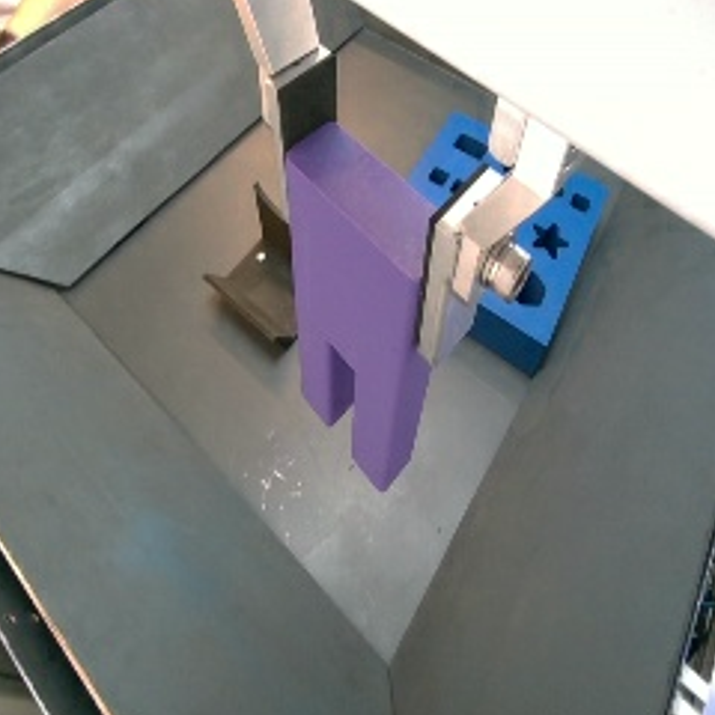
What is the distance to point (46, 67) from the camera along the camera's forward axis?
0.588 m

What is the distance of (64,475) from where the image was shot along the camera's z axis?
0.380 m

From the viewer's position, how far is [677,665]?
0.884ft

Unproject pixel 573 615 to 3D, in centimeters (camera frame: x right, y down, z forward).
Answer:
(15.1, 13.6, 32.8)

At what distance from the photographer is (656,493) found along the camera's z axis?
13.55 inches

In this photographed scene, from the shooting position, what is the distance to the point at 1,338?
1.535ft

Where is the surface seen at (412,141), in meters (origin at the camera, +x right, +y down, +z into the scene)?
(0.086, -0.254, 0.727)

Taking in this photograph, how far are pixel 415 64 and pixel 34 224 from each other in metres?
0.625

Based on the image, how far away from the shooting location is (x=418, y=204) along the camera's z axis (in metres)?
0.127

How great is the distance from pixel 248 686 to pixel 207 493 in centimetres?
16.2

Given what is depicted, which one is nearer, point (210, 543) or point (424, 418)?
point (210, 543)

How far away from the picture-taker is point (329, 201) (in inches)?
4.98

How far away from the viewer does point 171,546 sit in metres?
0.384

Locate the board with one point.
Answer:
[534,323]

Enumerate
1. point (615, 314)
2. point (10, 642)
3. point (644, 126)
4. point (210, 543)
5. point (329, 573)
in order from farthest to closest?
point (615, 314) → point (329, 573) → point (210, 543) → point (10, 642) → point (644, 126)

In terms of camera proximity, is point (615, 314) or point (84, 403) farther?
point (615, 314)

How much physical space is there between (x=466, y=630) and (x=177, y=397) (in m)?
0.362
